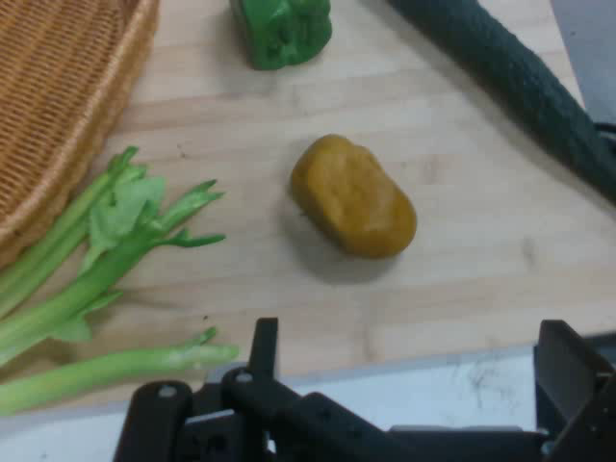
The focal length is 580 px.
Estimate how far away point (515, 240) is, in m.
0.402
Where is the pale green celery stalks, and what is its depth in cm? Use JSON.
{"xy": [96, 279], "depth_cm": 35.4}
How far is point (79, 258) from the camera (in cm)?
39.7
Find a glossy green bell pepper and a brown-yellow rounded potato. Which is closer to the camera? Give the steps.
Glossy green bell pepper: pixel (282, 31), depth ≈ 40.8 cm
Brown-yellow rounded potato: pixel (353, 195), depth ≈ 36.5 cm
Depths: 36.5 < 40.8
Answer: brown-yellow rounded potato
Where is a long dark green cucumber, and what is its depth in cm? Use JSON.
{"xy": [519, 76], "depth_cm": 41.6}
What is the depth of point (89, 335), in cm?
37.3
